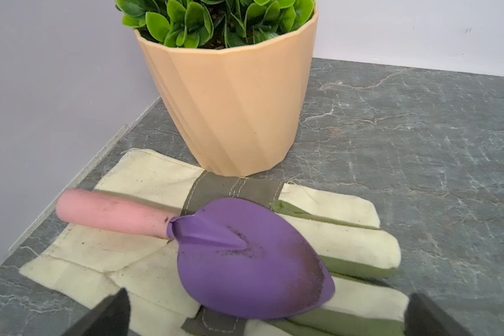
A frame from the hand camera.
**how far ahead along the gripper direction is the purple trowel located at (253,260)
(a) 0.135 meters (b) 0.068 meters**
(b) 0.068 meters

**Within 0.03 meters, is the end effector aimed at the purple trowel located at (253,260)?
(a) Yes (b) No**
(b) No

